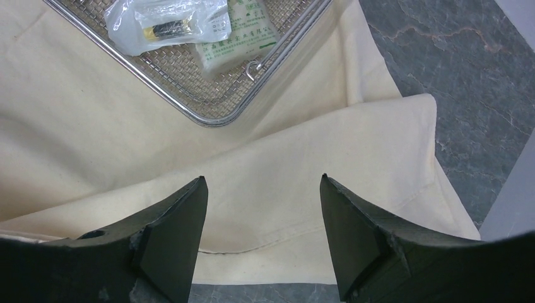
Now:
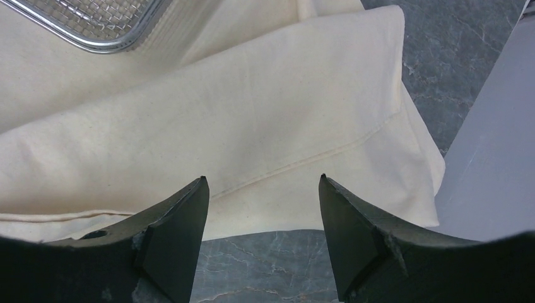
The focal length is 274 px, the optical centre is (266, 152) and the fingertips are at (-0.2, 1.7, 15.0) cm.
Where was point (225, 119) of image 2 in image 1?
[285, 181]
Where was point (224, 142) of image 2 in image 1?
[282, 199]
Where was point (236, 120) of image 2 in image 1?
[293, 182]
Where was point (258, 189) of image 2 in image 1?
[306, 241]
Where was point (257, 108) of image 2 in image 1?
[311, 174]
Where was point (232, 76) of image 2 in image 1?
[295, 147]
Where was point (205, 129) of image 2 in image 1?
[269, 188]
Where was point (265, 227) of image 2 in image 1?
[307, 278]
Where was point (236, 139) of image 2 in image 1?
[291, 197]
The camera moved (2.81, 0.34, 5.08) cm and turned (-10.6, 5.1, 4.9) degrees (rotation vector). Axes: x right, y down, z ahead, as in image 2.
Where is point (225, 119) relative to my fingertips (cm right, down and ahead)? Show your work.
In image 1: (285, 181)
Lens distortion: small
With the camera's turn undone = (285, 181) rotated by (10.6, -5.1, -4.9) degrees = (261, 129)
Disparity in x = 261 - 225 = 36 px
Pixels from centre = 261 - 266 = -5 px
Depth = (focal length * move right - pixels from centre * move ahead) / disparity = (274 * 2.81 - (-5) * 5.08) / 36 = (769.94 - (-25.4)) / 36 = 795.34 / 36 = 22.1 cm
Right of the camera = (x - centre x) * depth / focal length = (225 - 266) * 22.1 / 274 = -3.3 cm
Down from the camera = (y - centre y) * depth / focal length = (119 - 152) * 22.1 / 274 = -2.7 cm
Offset = (right, down, depth) - fingertips = (-3.3, -2.7, 22.1) - (-0.2, 1.7, 15.0) = (-3.1, -4.4, 7.1) cm
If I closed now, would that point be between the fingertips? no
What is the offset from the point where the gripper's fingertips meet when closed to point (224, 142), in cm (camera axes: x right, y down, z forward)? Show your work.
In image 1: (282, 199)
Lens distortion: small
With the camera's turn undone = (282, 199) rotated by (10.6, -5.1, -4.9) degrees = (259, 147)
Disparity in x = 259 - 224 = 35 px
Pixels from centre = 259 - 266 = -7 px
Depth = (focal length * move right - pixels from centre * move ahead) / disparity = (274 * 2.81 - (-7) * 5.08) / 35 = (769.94 - (-35.56)) / 35 = 805.5 / 35 = 23.0 cm
Right of the camera = (x - centre x) * depth / focal length = (224 - 266) * 23.0 / 274 = -3.5 cm
Down from the camera = (y - centre y) * depth / focal length = (142 - 152) * 23.0 / 274 = -0.8 cm
Offset = (right, down, depth) - fingertips = (-3.5, -0.8, 23.0) - (-0.2, 1.7, 15.0) = (-3.3, -2.5, 8.0) cm
If I closed now, would that point be between the fingertips? no
